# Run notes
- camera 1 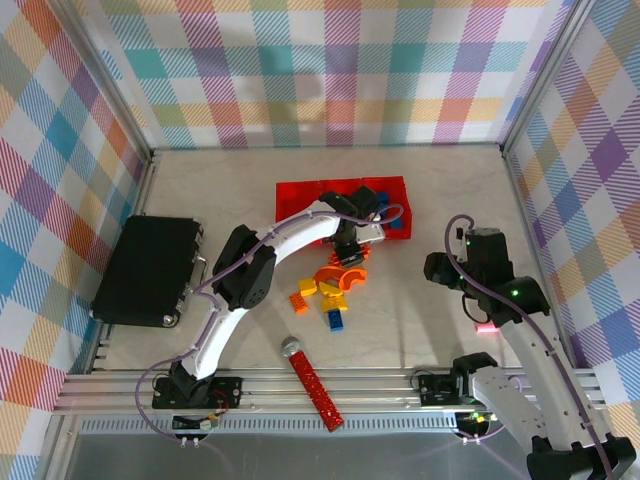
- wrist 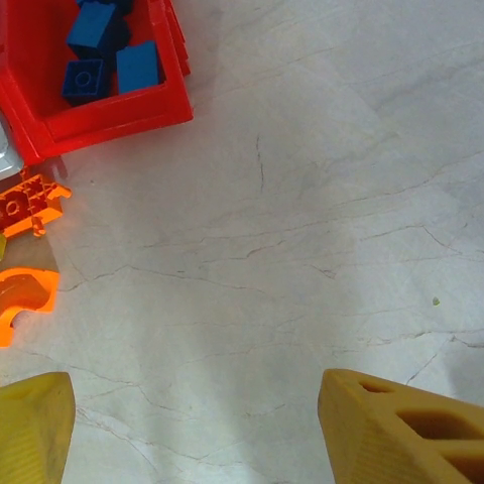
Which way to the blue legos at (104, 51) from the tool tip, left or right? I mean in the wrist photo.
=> left
